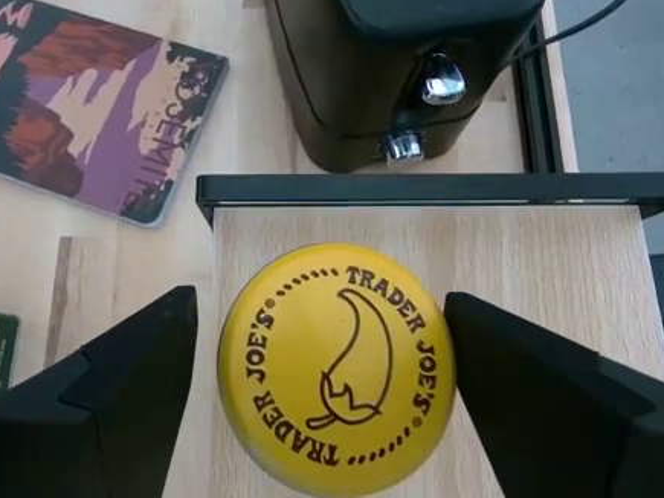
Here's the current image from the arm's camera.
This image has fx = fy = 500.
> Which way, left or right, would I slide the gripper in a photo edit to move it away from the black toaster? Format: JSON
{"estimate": "left"}
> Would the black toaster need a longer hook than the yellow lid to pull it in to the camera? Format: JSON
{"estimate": "yes"}
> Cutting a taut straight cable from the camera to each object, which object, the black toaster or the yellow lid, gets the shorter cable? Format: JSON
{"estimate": "the yellow lid"}
